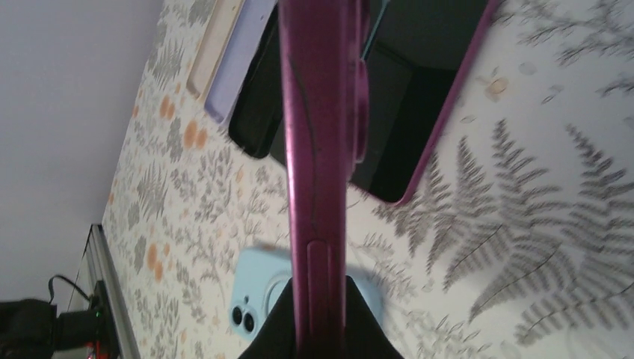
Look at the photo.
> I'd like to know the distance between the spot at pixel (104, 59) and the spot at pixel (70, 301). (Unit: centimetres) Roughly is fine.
61 cm
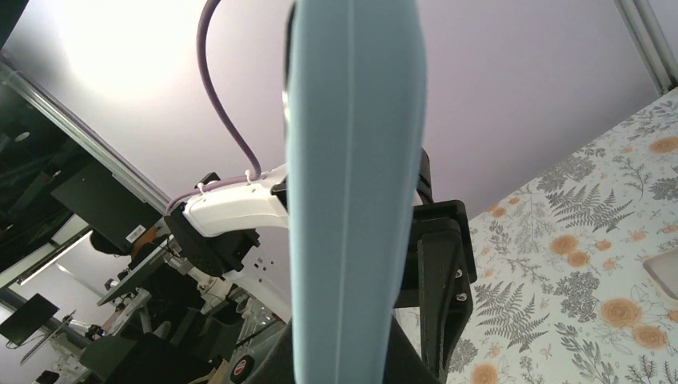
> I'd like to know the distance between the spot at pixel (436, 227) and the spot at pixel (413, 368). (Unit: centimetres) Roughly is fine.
13 cm
